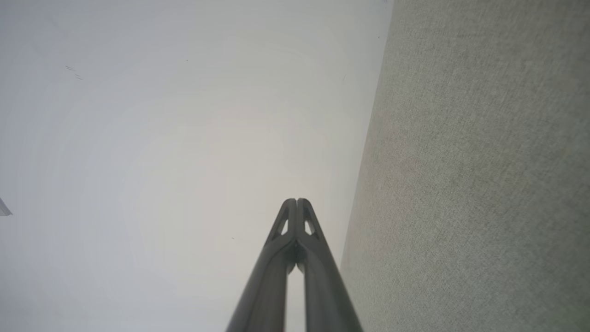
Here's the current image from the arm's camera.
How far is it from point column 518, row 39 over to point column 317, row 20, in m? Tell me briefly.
Roughly 0.415 meters.
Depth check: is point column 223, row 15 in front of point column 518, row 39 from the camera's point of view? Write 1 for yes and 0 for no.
0
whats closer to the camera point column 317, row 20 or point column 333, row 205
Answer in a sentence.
Pretty sure it's point column 317, row 20.
